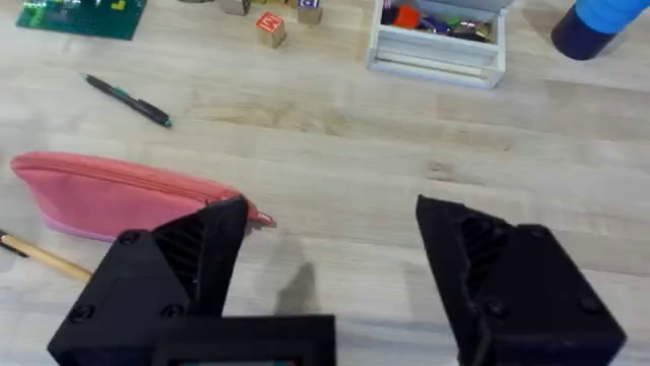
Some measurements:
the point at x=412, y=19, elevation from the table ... 43 mm
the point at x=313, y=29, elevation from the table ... 0 mm
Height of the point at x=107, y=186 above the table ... 86 mm
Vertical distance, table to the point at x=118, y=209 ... 70 mm
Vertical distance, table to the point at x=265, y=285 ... 0 mm
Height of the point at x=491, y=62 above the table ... 23 mm
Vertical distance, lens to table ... 430 mm
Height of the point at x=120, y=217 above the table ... 62 mm
